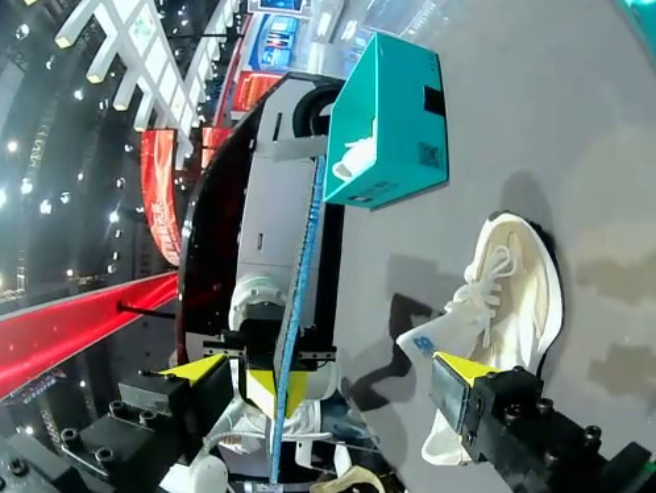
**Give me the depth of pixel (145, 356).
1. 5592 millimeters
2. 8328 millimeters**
1

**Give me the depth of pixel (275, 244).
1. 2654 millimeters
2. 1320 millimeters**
1

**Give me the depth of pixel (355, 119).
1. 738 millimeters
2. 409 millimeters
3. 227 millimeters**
1

